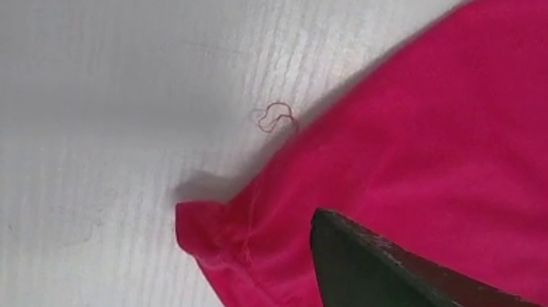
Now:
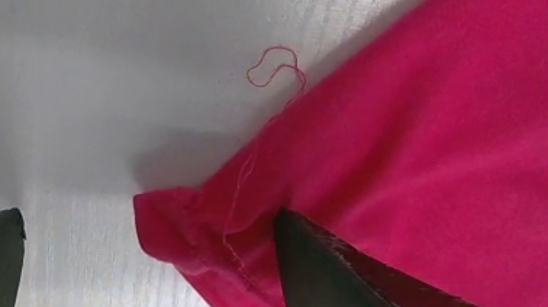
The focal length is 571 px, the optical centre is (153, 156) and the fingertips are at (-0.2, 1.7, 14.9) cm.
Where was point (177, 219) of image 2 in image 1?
[208, 225]
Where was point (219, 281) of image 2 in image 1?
[233, 278]
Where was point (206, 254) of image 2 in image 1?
[226, 252]
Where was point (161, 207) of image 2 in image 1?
[197, 215]
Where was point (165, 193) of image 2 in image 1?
[201, 204]
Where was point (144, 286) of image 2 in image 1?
[170, 292]
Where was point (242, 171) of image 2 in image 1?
[255, 191]
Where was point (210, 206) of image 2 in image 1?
[234, 217]
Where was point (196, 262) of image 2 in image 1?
[217, 259]
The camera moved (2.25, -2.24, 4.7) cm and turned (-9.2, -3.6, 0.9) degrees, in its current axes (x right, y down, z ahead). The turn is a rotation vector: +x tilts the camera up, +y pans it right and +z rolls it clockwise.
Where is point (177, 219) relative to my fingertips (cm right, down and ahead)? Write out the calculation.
In image 1: (208, 225)
Lens distortion: small
Corrected for the turn = (208, 225) rotated by (9.2, 3.6, -0.9) degrees = (244, 132)
Disparity in y = 132 - 219 = -87 px
Pixels from centre = 132 - 156 = -24 px
Depth = (focal length * move down - pixels from centre * move ahead) / disparity = (571 * (-2.24) - (-24) * 4.7) / (-87) = (-1279.04 - (-112.8)) / (-87) = -1166.24 / (-87) = 13.4 cm
Right of the camera = (x - centre x) * depth / focal length = (177 - 153) * 13.4 / 571 = 0.6 cm
Down from the camera = (y - centre y) * depth / focal length = (219 - 156) * 13.4 / 571 = 1.5 cm
Offset = (right, down, depth) - fingertips = (0.6, 1.5, 13.4) - (-0.2, 1.7, 14.9) = (0.8, -0.2, -1.5) cm
If I closed now, would that point be between the fingertips? maybe
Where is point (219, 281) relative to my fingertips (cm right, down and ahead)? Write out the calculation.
In image 1: (233, 278)
Lens distortion: small
Corrected for the turn = (233, 278) rotated by (9.2, 3.6, -0.9) degrees = (269, 184)
Disparity in y = 184 - 281 = -97 px
Pixels from centre = 184 - 156 = 28 px
Depth = (focal length * move down - pixels from centre * move ahead) / disparity = (571 * (-2.24) - 28 * 4.7) / (-97) = (-1279.04 - 131.6) / (-97) = -1410.64 / (-97) = 14.5 cm
Right of the camera = (x - centre x) * depth / focal length = (219 - 153) * 14.5 / 571 = 1.7 cm
Down from the camera = (y - centre y) * depth / focal length = (281 - 156) * 14.5 / 571 = 3.2 cm
Offset = (right, down, depth) - fingertips = (1.7, 3.2, 14.5) - (-0.2, 1.7, 14.9) = (1.9, 1.5, -0.4) cm
If I closed now, would that point be between the fingertips? yes
